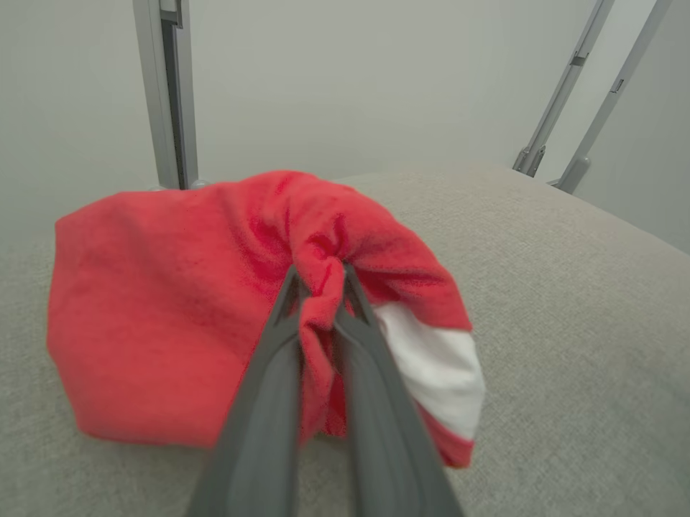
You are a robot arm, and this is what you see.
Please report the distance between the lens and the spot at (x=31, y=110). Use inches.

15

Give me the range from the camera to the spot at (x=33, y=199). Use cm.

45

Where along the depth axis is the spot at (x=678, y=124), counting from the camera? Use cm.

77

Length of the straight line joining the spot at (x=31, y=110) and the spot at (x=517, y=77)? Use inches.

37

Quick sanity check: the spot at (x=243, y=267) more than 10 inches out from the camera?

No

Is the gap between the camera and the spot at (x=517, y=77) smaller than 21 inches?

No

